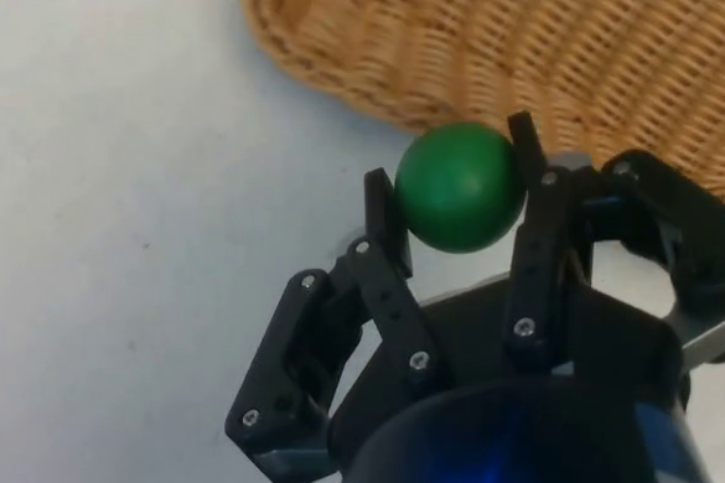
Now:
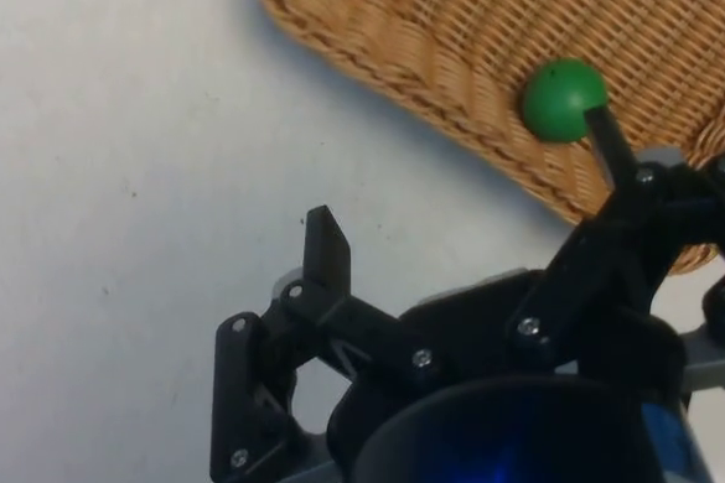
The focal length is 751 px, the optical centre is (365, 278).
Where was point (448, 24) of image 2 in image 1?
[480, 26]
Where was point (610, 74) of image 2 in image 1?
[678, 64]
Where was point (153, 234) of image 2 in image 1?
[172, 276]
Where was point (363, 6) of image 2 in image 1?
[379, 20]
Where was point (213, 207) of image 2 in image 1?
[234, 244]
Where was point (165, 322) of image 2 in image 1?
[197, 360]
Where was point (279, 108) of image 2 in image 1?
[294, 135]
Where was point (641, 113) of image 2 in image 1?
[716, 104]
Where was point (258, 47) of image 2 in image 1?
[263, 72]
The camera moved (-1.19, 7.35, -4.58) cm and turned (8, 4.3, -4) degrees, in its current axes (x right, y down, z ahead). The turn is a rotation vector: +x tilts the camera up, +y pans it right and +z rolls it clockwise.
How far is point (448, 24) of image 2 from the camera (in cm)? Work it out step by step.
Same point in image 1: (480, 26)
Lens distortion: small
Corrected for the turn = (480, 26) rotated by (-8, -4.3, 4) degrees = (433, 146)
Disparity in y = 146 − 24 = 122 px
Pixels from centre = 146 − 278 = -132 px
Depth = (focal length × move down − pixels from centre × move ahead) ÷ disparity = (751 × 7.35 − (-132) × (-4.58)) ÷ 122 = (5519.85 − 604.56) ÷ 122 = 4915.29 ÷ 122 = 40.3 cm
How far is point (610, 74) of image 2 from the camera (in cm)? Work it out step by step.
Same point in image 1: (678, 64)
Lens distortion: small
Corrected for the turn = (678, 64) rotated by (-8, -4.3, 4) degrees = (616, 197)
Disparity in y = 197 − 74 = 123 px
Pixels from centre = 197 − 278 = -81 px
Depth = (focal length × move down − pixels from centre × move ahead) ÷ disparity = (751 × 7.35 − (-81) × (-4.58)) ÷ 123 = (5519.85 − 370.98) ÷ 123 = 5148.87 ÷ 123 = 41.9 cm
